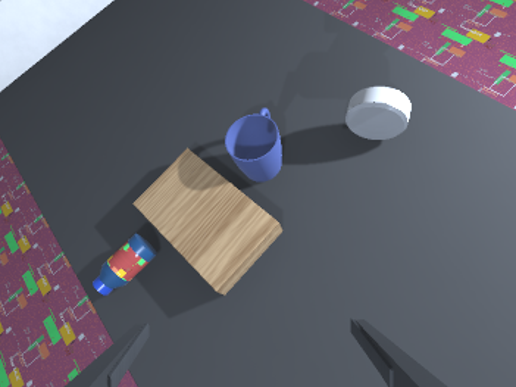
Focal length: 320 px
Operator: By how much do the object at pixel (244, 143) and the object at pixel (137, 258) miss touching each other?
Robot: 18 cm
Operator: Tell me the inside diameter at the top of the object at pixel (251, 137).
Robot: 7 cm
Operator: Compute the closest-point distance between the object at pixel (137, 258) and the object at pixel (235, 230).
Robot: 3 cm
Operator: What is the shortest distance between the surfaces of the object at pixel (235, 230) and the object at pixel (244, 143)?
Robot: 3 cm
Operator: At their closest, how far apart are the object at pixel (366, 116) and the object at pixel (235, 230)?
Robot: 18 cm
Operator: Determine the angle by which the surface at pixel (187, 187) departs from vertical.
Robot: 90°
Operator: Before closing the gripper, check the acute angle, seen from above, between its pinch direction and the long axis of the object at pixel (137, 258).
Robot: 42°
